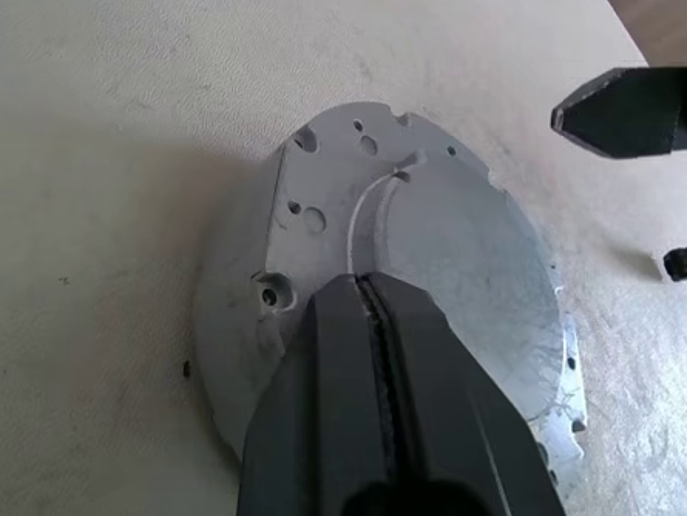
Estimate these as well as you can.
further back: point [414, 186] or point [400, 91]:
Point [400, 91].
distant one of point [624, 249], point [567, 434]:
Point [624, 249].
distance from camera to point [19, 67]:
12.1 cm.
depth at point [127, 240]:
12.2 cm.
point [232, 17] z distance from camera:
17.4 cm.
